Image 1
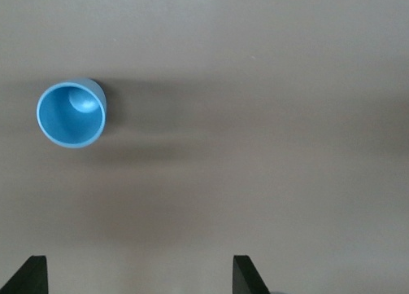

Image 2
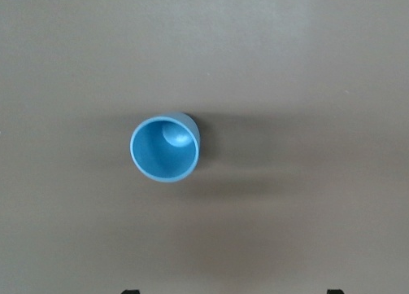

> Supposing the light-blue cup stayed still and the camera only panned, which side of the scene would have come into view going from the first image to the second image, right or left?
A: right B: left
B: left
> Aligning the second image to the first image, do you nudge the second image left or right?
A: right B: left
B: left
